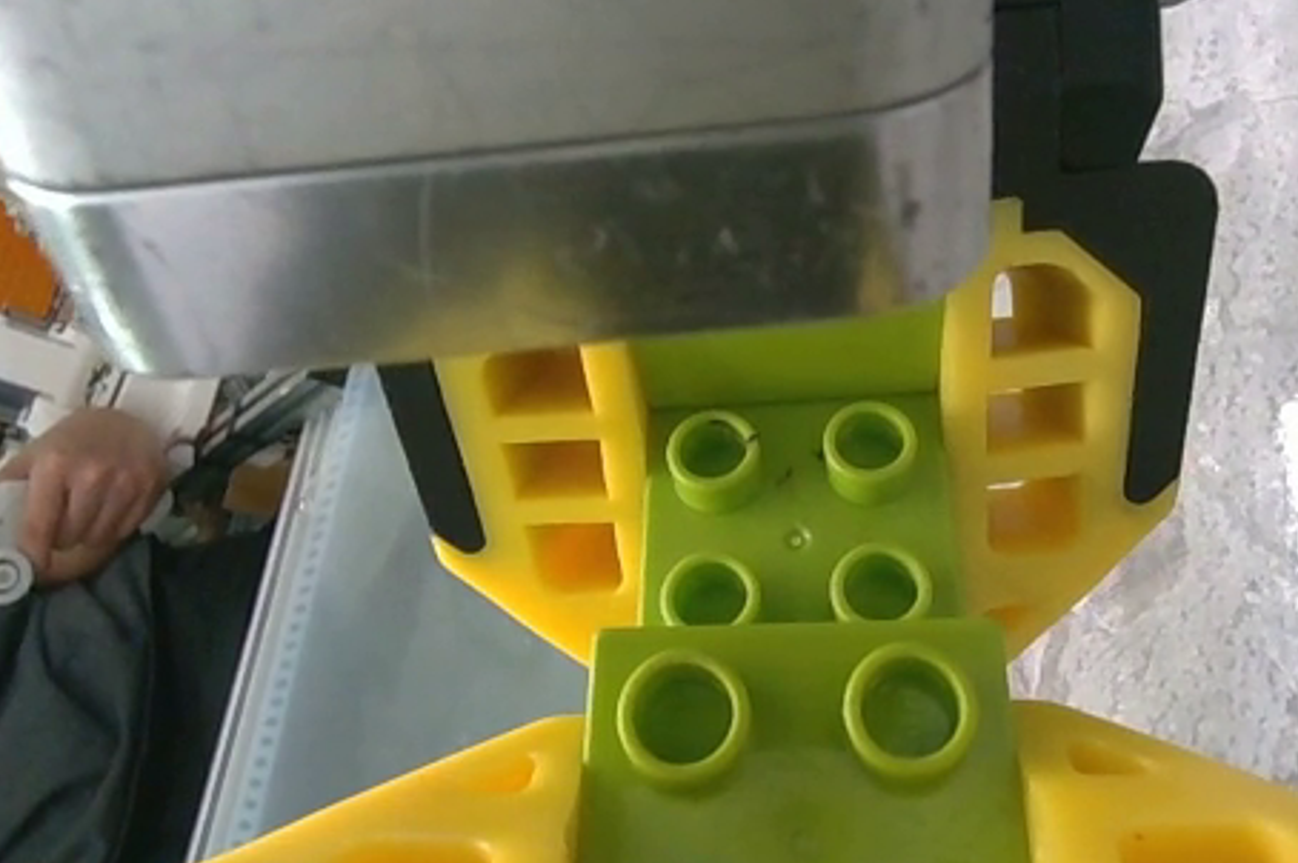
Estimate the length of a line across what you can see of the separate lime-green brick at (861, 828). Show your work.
Actual size ≈ 2.9 cm
Opposite edges: (581, 828), (1024, 828)
Apparent size = 1024 − 581 = 443 px
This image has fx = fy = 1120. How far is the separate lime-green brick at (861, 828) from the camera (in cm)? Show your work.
Distance from the camera = focal length × actual size / apparent size = 1120 × 2.9 / 443 = 7.3 cm
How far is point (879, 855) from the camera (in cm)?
7.6
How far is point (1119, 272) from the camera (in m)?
0.108
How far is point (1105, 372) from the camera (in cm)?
11.3
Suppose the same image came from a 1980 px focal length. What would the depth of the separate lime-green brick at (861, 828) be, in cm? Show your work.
Distance from the camera = focal length × actual size / apparent size = 1980 × 2.9 / 443 = 13.0 cm
